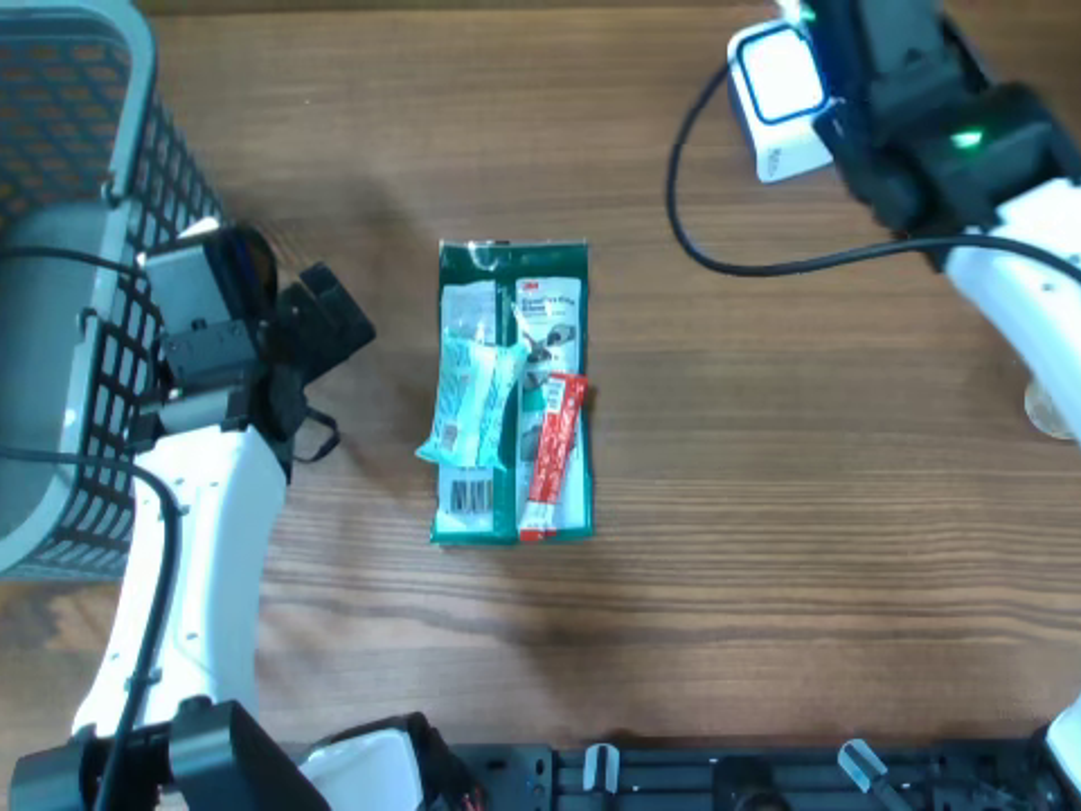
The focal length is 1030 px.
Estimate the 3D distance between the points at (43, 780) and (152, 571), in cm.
10.3
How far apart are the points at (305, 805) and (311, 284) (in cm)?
41.5
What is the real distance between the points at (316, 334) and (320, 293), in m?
0.037
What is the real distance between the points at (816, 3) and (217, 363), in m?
0.398
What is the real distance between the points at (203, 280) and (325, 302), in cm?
16.1
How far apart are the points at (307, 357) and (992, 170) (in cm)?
50.1
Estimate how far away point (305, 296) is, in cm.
72.9
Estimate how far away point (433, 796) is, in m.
0.701
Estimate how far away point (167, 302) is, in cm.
59.4
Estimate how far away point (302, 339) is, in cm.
73.6
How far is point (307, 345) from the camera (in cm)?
73.9
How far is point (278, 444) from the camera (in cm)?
58.1
